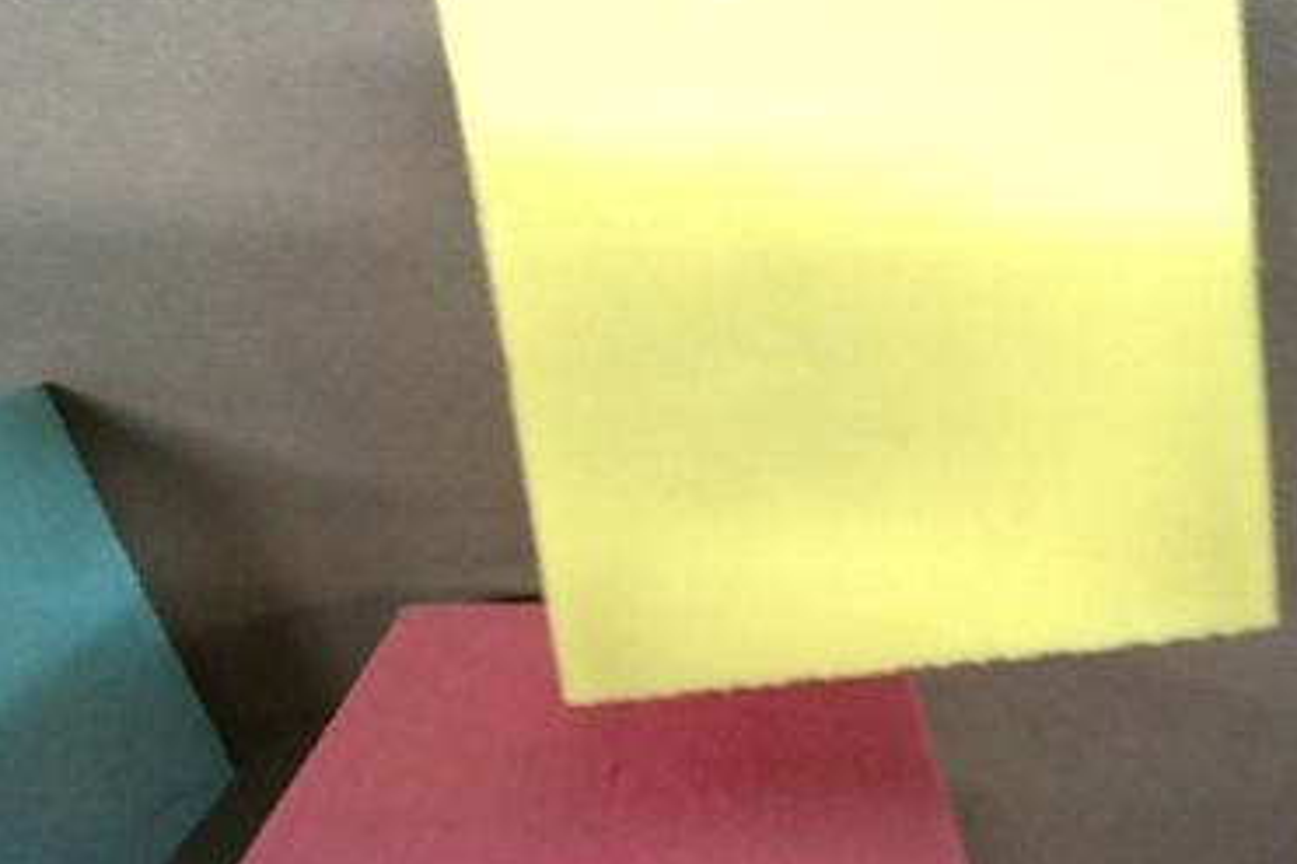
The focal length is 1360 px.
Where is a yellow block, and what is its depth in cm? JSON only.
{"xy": [858, 152], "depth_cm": 10.1}
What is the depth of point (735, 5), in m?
0.099
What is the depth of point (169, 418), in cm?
17.2
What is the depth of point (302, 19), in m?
0.160
